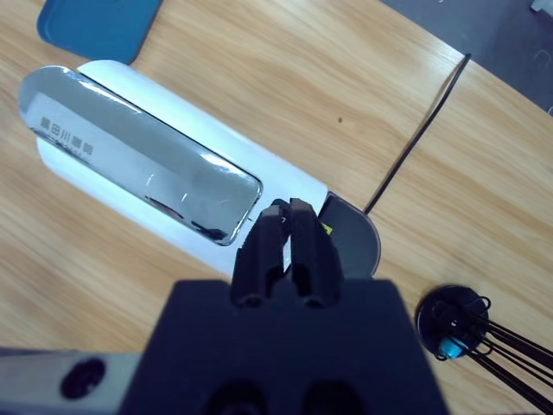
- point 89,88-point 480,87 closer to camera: Point 89,88
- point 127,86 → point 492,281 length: 51.1 cm
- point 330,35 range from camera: 38.3 cm
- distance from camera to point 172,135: 16.6 cm
